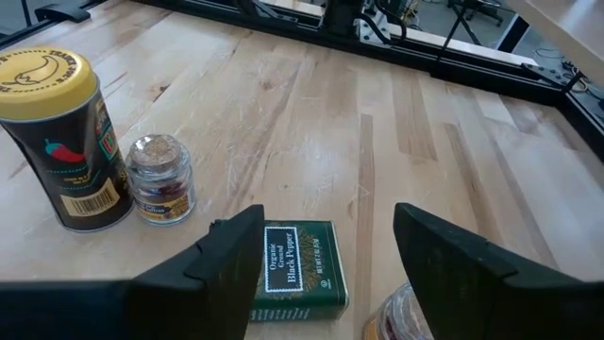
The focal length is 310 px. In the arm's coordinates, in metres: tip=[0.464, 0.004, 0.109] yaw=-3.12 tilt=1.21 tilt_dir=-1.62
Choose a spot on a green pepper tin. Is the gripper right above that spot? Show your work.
Green pepper tin: pixel (297, 269)
Where the gripper would land: (285, 337)
Gap right in the image: about 0.002 m
Gap up in the image: about 0.026 m
Image right, in the arm's axes = (cos(yaw), sin(yaw)) = (cos(-3.12), sin(-3.12)) = (-1.000, -0.022)
Image up, in the arm's axes = (-sin(yaw), cos(yaw)) = (0.022, -1.000)
Move = gap right * image right + gap up * image up = 0.002 * (-1.000, -0.022) + 0.026 * (0.022, -1.000) = (-0.001, -0.026) m
Goal = tip + move = (0.464, 0.004) + (-0.001, -0.026) = (0.463, -0.022) m
Length of the move = sqrt((-0.001)^2 + (-0.026)^2) = 0.026 m
Lined up (within 0.02 m)? 0.026 >= 0.02, so no
